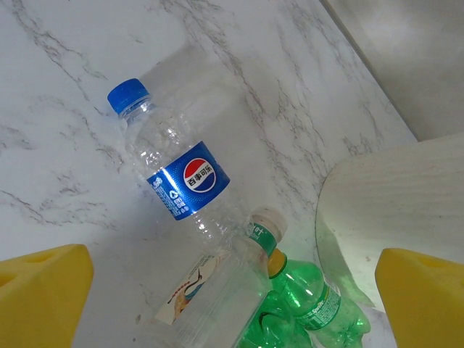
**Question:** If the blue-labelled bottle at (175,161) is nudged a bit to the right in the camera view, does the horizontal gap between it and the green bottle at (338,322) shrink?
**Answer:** yes

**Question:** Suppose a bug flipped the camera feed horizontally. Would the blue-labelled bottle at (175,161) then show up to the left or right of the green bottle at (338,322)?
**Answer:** right

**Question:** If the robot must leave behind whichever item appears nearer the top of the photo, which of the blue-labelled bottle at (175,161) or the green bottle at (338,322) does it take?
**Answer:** the green bottle

